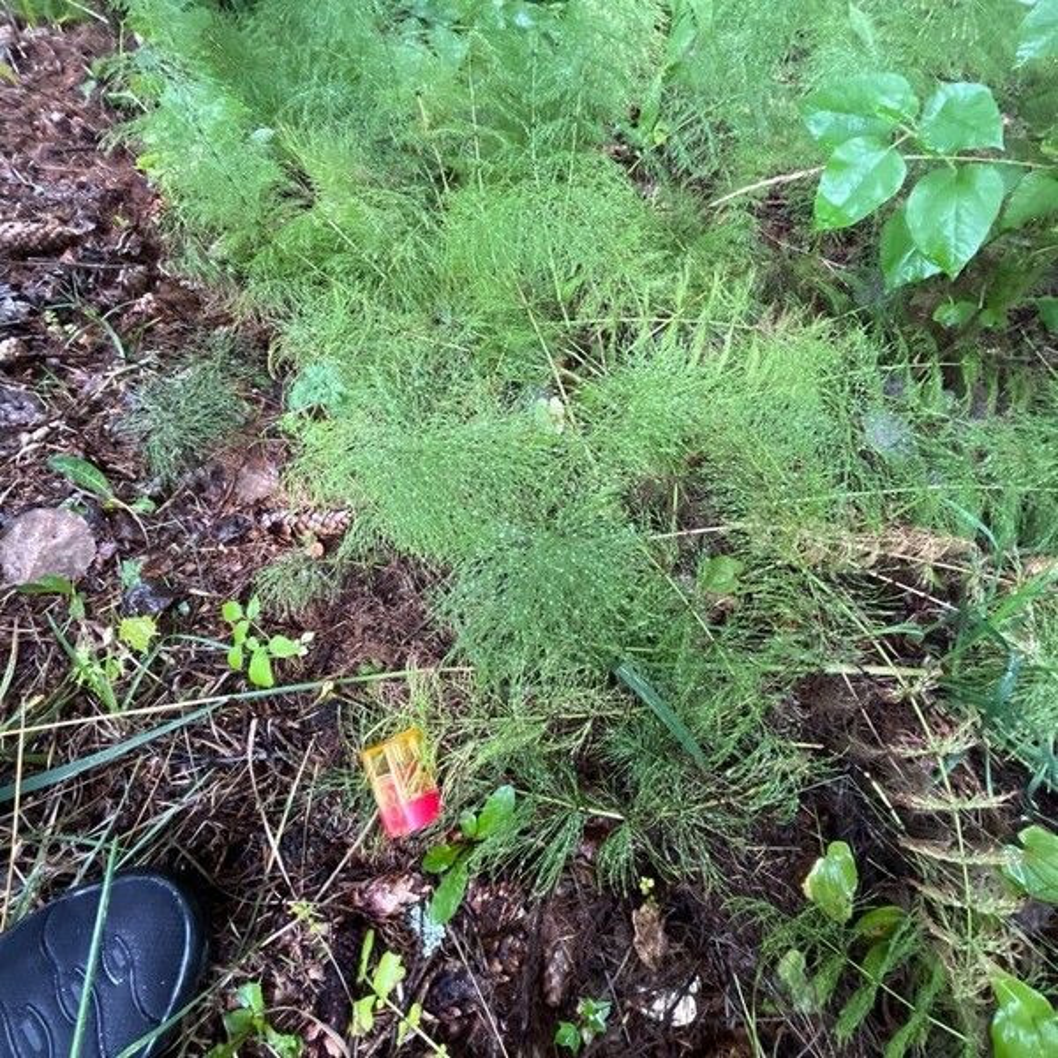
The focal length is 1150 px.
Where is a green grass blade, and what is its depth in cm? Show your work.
Position in the image: (660, 711)
Edge pixels: (621, 662), (707, 769)
Span in the image = sqrt((707 - 621)^2 + (769 - 662)^2) = 137 px
Physical span ≈ 8.4 cm
Depth = focal length * physical span / span in the image = 1150 * 8.4 / 137 = 70.5 cm
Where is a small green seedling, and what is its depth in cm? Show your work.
Position in the image: (466, 850)
Edge pixels: (429, 912), (506, 787)
Span in the image = sqrt((506 - 429)^2 + (912 - 787)^2) = 147 px
Physical span ≈ 9.0 cm
Depth = focal length * physical span / span in the image = 1150 * 9.0 / 147 = 70.4 cm
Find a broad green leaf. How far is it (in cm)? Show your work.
Position in the image: (859, 108)
Edge pixels: (804, 119), (916, 97)
Span in the image = sqrt((916 - 804)^2 + (119 - 97)^2) = 114 px
Physical span ≈ 6.2 cm
Depth = focal length * physical span / span in the image = 1150 * 6.2 / 114 = 62.5 cm
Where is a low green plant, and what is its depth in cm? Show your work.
Position in the image: (189, 409)
Edge pixels: (147, 462), (237, 353)
Span in the image = sqrt((237 - 147)^2 + (462 - 353)^2) = 141 px
Physical span ≈ 10.4 cm
Depth = focal length * physical span / span in the image = 1150 * 10.4 / 141 = 84.8 cm
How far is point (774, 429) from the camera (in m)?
0.779
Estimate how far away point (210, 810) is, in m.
0.744
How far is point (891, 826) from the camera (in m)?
0.705
